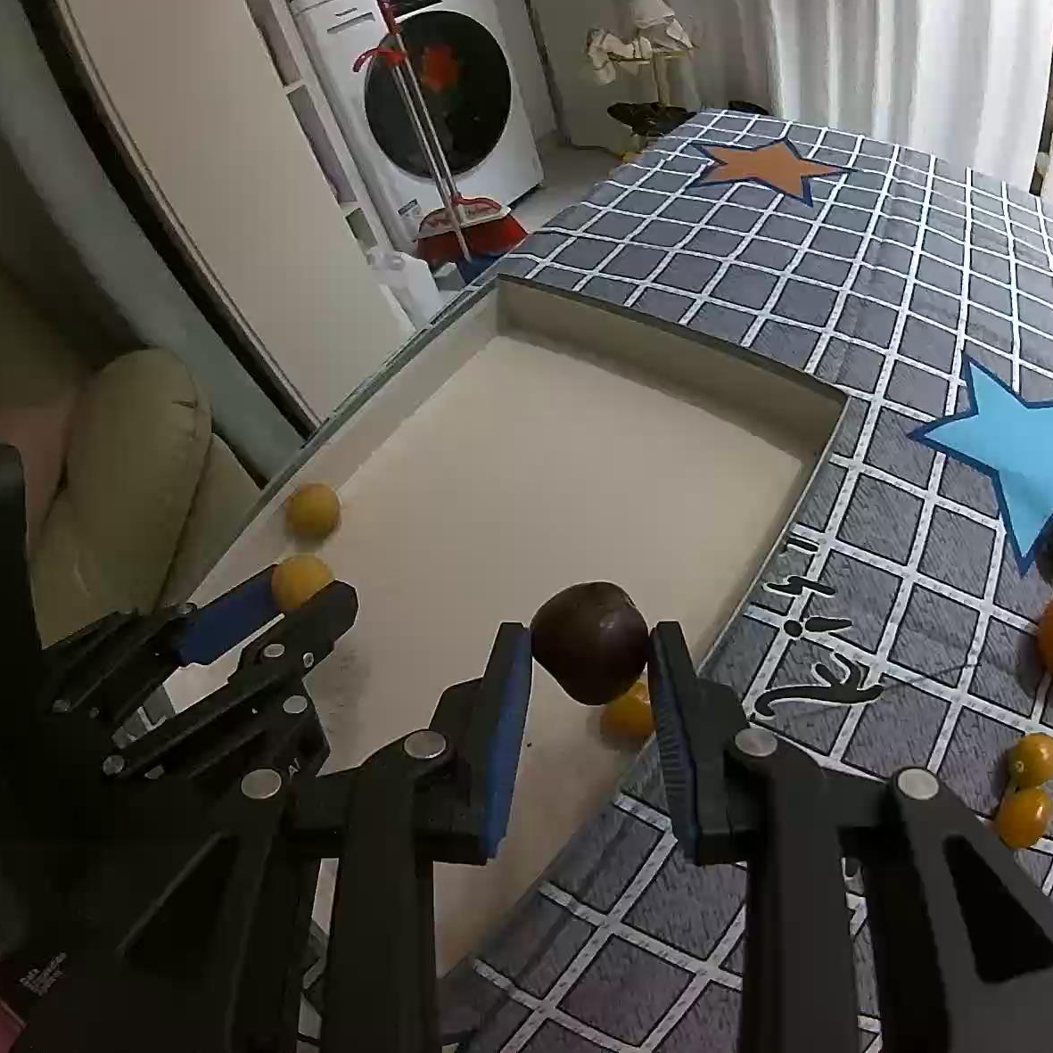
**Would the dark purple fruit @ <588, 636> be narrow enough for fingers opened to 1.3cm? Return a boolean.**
False

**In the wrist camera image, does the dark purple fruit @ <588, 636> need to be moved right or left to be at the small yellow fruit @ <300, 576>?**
left

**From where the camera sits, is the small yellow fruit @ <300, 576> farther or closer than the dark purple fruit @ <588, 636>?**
farther

